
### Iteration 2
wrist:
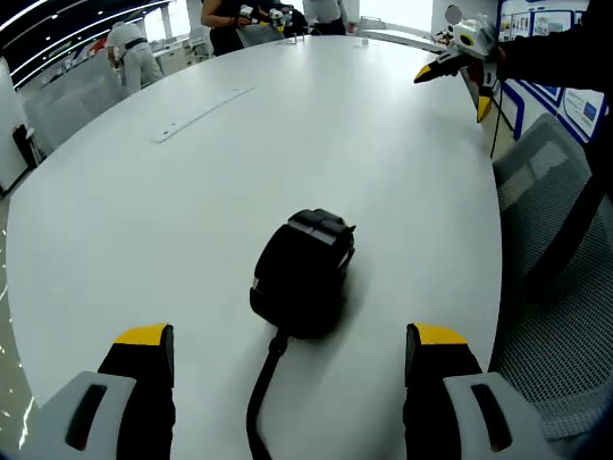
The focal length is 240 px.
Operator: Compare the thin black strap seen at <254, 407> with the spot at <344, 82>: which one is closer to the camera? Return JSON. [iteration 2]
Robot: {"estimate": "thin black strap seen at <254, 407>"}

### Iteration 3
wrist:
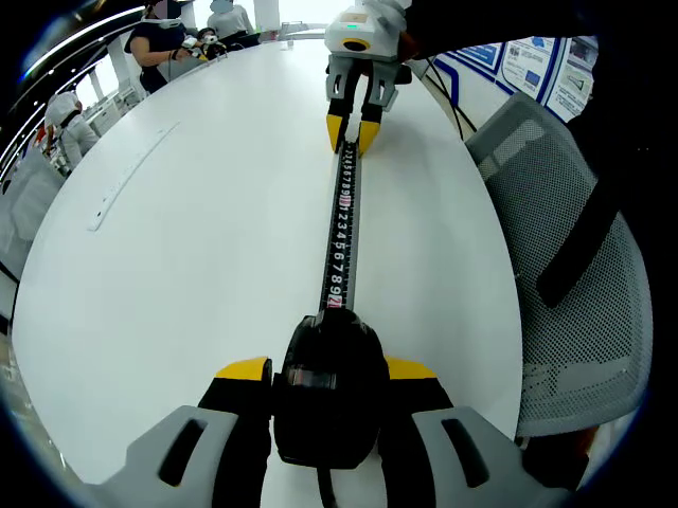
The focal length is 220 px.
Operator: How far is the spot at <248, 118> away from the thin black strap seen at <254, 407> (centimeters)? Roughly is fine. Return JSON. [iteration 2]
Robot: {"estimate_cm": 47}
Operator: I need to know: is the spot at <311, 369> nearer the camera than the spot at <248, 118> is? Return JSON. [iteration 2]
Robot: {"estimate": true}
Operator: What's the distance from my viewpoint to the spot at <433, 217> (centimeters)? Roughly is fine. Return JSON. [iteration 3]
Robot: {"estimate_cm": 23}
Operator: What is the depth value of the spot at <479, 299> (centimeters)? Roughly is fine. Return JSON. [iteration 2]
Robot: {"estimate_cm": 20}
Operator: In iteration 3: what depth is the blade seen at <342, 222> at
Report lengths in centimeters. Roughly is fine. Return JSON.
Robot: {"estimate_cm": 21}
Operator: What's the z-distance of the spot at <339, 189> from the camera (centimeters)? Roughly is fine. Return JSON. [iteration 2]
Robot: {"estimate_cm": 30}
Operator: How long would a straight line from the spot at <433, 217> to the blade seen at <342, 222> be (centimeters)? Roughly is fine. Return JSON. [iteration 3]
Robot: {"estimate_cm": 10}
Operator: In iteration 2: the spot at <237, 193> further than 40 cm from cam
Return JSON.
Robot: {"estimate": false}
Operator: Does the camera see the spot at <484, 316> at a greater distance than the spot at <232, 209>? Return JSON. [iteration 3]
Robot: {"estimate": false}
